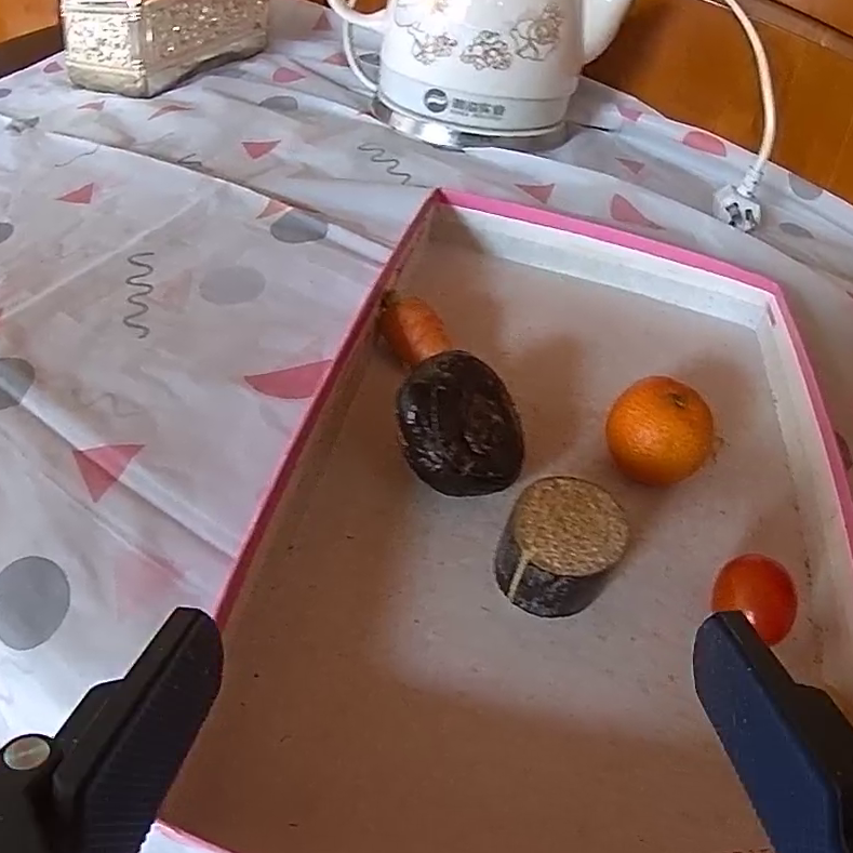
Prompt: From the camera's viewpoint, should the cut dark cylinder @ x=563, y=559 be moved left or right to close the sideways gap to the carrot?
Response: Left.

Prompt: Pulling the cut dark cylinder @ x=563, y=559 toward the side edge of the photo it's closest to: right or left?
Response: Right.

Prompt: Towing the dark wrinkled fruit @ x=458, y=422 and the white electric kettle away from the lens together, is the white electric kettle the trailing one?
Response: No.

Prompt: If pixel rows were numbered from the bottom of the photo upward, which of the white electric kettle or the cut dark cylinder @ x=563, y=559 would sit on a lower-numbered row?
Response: The cut dark cylinder.

